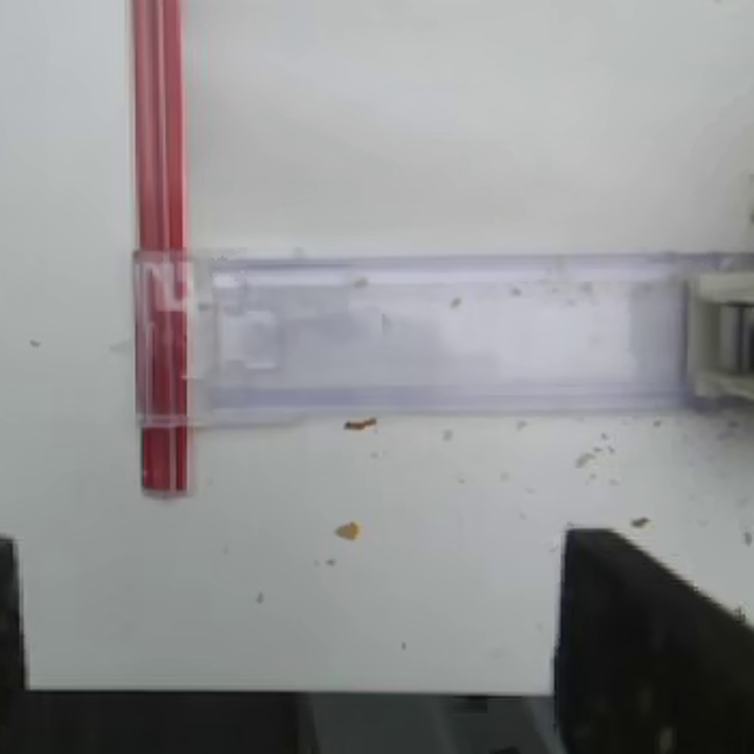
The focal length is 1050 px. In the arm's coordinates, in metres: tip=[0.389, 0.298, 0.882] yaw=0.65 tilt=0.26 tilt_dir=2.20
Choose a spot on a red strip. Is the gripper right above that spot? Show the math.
Red strip: pixel (168, 387)
Going straight down, the gripper lands at: (280, 429)
Offset right in the image ≈ -0.026 m
Offset up in the image ≈ 0.010 m
Image right, in the arm's axes = (cos(yaw), sin(yaw)) = (cos(0.65), sin(0.65)) = (0.796, 0.605)
Image up, in the arm's axes = (-sin(yaw), cos(yaw)) = (-0.605, 0.796)
Move = offset right × image right + offset up × image up = -0.026 × (0.796, 0.605) + 0.010 × (-0.605, 0.796) = (-0.027, -0.008) m
New position = tip + move = (0.389, 0.298) + (-0.027, -0.008) = (0.362, 0.290) m
Length of the move = √((-0.027)² + (-0.008)²) = 0.028 m
Lined up (within 0.02 m)? 0.028 ≥ 0.02, so no
